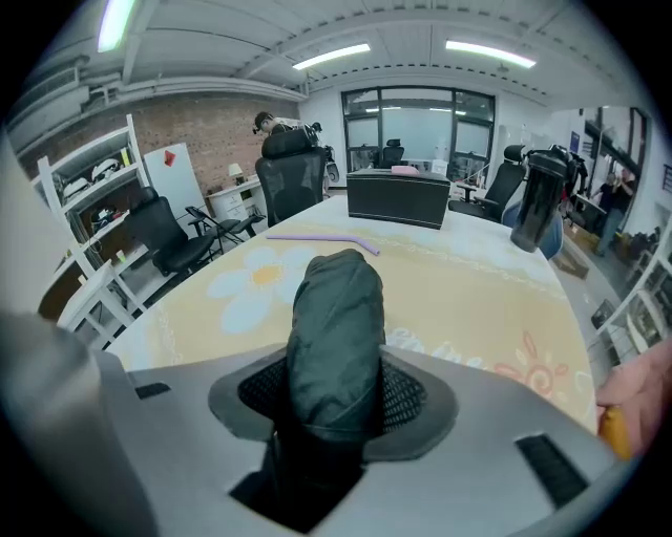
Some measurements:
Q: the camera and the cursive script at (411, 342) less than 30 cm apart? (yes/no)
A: yes
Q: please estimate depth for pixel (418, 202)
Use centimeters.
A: 28.6 cm
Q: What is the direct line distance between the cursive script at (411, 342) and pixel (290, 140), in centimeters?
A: 128.2 cm
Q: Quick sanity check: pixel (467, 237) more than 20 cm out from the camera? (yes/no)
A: yes
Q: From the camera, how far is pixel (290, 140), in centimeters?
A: 89.9 cm
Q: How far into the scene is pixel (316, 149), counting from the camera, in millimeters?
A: 949 mm
